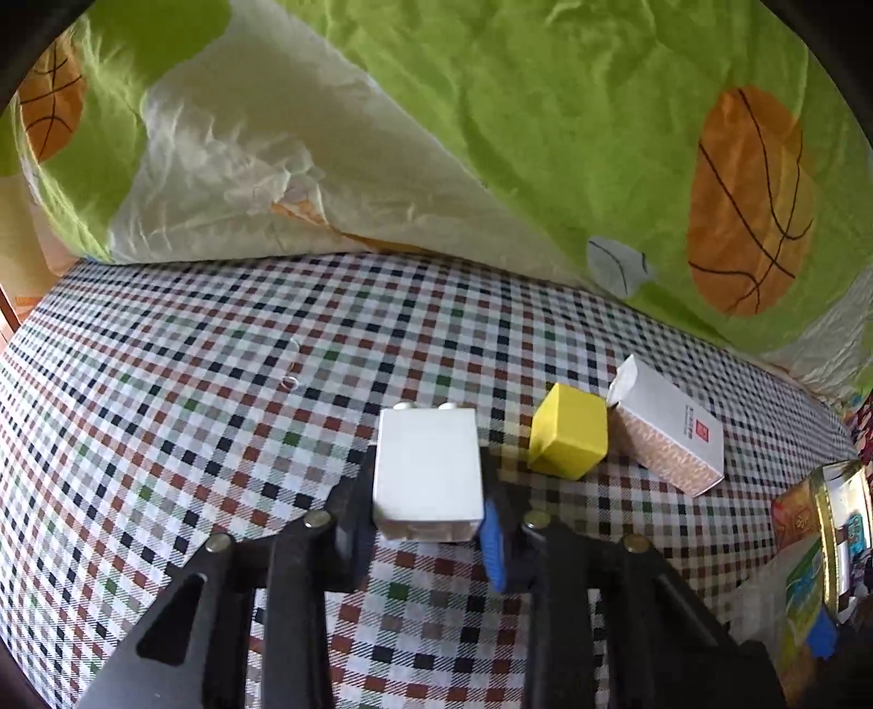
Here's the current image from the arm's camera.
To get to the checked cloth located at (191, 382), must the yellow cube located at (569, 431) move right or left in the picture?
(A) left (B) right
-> (A)
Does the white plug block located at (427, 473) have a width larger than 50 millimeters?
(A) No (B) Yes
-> (A)
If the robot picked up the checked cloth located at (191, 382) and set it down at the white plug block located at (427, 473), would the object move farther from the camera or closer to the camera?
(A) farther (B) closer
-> (B)
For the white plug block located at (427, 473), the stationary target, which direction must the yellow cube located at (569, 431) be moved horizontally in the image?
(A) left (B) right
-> (A)
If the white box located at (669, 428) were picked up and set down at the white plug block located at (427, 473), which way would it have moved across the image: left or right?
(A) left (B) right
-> (A)
